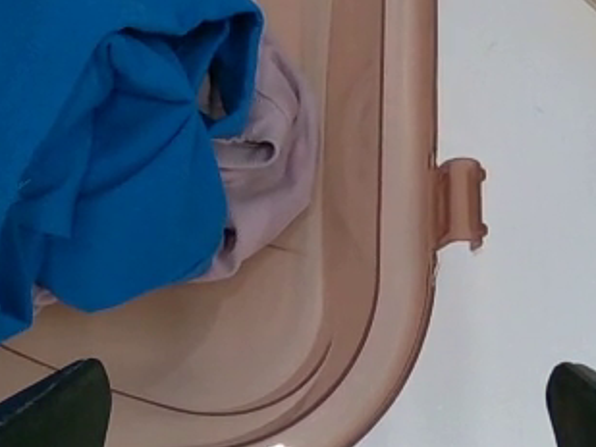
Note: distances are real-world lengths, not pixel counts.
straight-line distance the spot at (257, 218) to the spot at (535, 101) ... 0.210 m
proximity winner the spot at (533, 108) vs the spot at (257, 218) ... the spot at (257, 218)
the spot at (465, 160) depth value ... 0.302 m
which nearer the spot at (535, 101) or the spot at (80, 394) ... the spot at (80, 394)
